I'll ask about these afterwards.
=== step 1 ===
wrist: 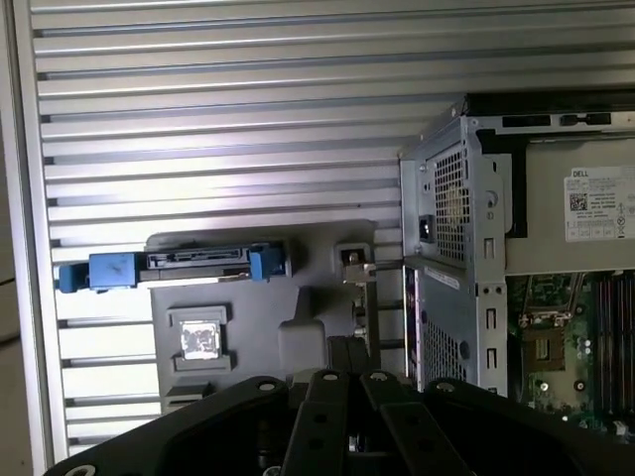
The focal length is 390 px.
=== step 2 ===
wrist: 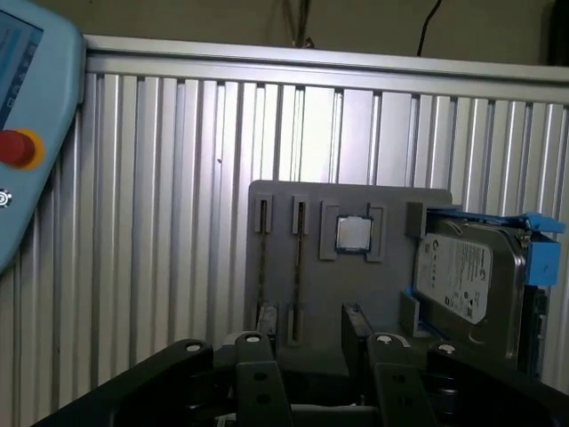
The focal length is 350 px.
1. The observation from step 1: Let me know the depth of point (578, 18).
371 mm
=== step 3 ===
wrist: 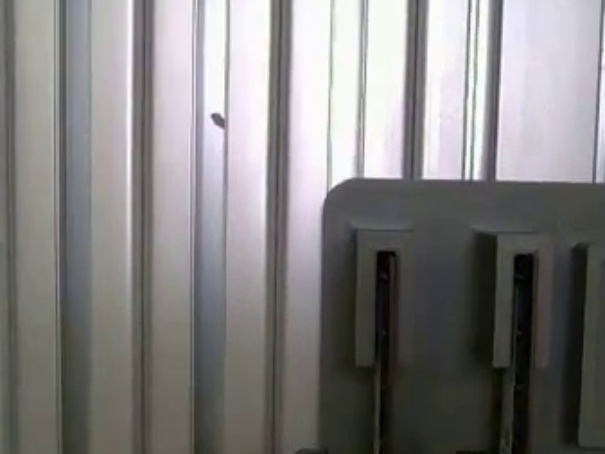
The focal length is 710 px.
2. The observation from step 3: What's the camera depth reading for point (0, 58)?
217 mm
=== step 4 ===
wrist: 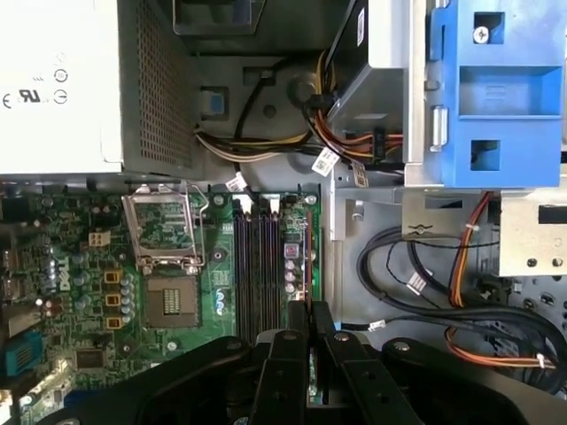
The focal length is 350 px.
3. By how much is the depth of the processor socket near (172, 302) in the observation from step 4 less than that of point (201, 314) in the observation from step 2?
90 mm
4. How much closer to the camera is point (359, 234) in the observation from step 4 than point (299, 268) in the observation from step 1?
81 mm
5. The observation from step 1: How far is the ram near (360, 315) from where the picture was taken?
311 mm
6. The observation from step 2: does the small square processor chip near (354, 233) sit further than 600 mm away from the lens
No
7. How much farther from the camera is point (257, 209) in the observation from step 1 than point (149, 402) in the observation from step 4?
297 mm
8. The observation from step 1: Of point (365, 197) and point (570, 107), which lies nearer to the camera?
Point (570, 107)
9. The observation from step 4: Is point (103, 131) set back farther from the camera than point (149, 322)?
No
